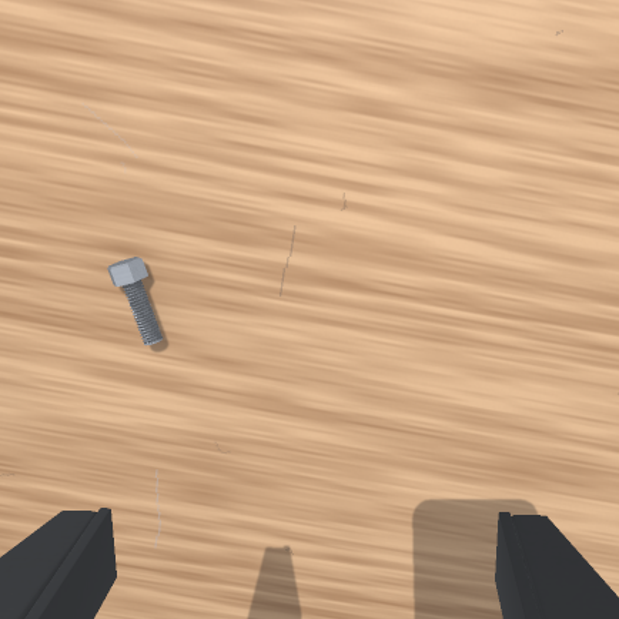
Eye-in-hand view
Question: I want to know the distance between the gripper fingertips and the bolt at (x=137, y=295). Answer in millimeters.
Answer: 109 mm

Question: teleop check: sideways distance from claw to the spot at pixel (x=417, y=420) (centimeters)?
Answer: right: 1.8 cm

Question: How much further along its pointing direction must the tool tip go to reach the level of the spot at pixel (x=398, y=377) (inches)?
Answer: 4.0 in

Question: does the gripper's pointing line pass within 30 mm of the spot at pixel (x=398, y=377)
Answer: yes

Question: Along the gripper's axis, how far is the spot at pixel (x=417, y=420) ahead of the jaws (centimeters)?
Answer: 10.1 cm

